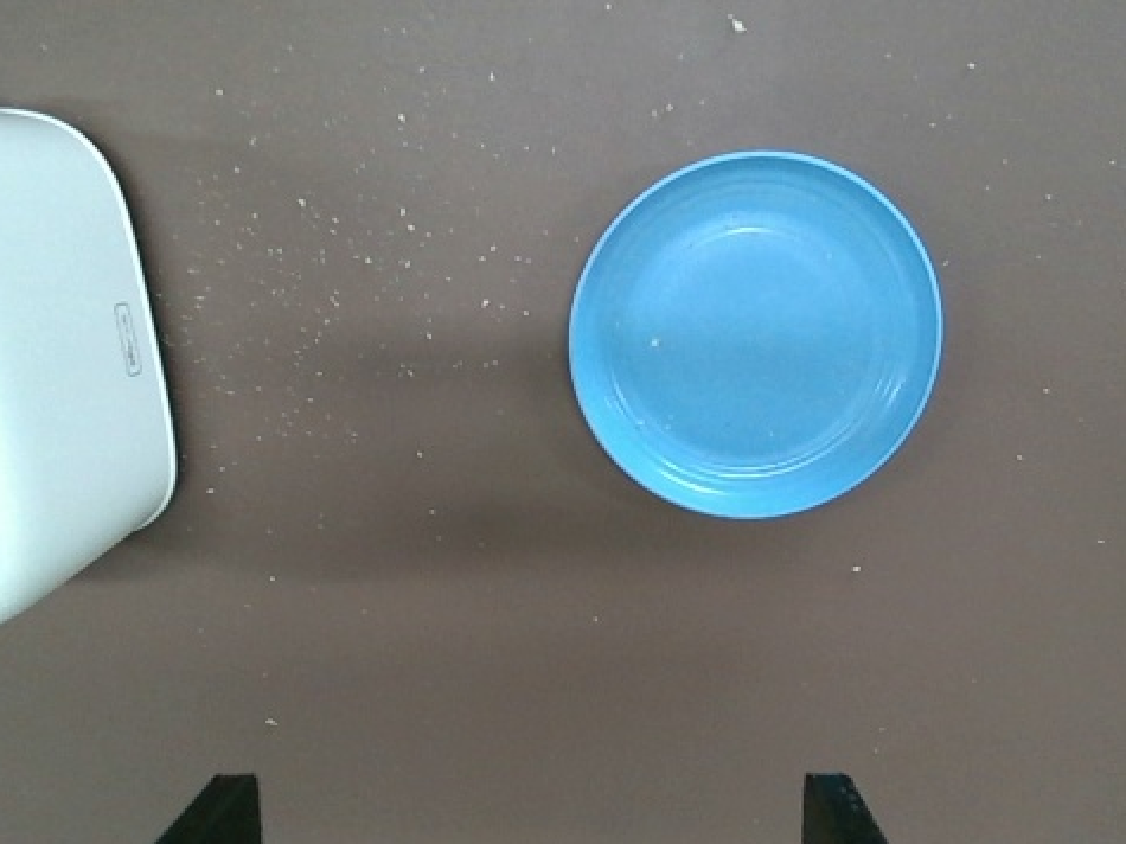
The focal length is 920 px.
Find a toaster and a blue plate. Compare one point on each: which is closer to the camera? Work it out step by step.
Toaster: at (29, 342), depth ≈ 39.0 cm
Blue plate: at (757, 333), depth ≈ 50.2 cm
Compare the depths: 39.0 < 50.2
Closer to the camera: toaster
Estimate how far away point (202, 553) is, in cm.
55.3
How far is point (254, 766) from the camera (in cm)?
59.8
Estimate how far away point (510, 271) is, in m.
0.50
